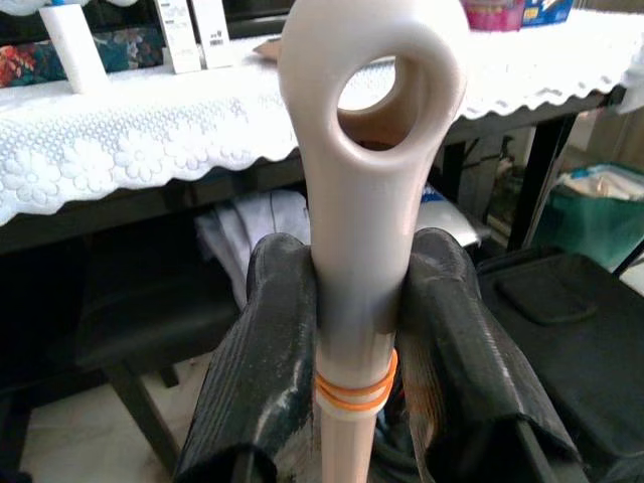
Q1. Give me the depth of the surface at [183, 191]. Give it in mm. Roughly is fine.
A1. 527mm

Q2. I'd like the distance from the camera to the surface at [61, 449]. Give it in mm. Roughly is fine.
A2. 886mm

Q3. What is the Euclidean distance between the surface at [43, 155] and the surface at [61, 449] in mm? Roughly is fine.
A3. 754mm

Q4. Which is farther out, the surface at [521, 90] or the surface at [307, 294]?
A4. The surface at [521, 90]

